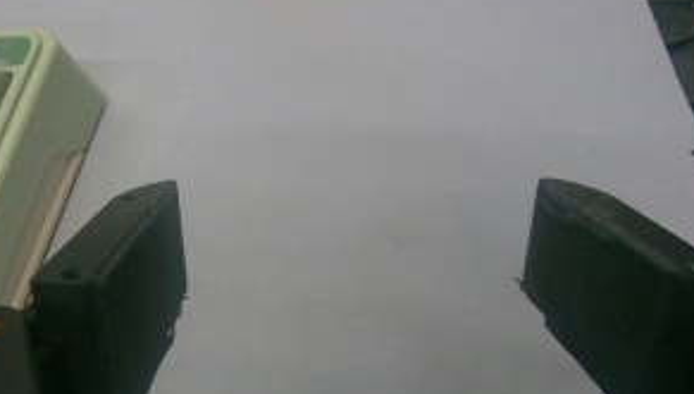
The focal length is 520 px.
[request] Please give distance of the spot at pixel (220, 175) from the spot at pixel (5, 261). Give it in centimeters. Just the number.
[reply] 6
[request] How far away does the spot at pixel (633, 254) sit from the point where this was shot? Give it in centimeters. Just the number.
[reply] 7
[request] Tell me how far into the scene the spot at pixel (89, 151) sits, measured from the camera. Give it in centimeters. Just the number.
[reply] 17
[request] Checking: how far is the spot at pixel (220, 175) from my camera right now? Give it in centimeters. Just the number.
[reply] 16
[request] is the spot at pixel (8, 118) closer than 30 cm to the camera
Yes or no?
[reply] yes
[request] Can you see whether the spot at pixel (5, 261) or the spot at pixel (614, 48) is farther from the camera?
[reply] spot at pixel (614, 48)
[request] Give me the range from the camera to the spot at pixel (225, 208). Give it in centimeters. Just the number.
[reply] 16
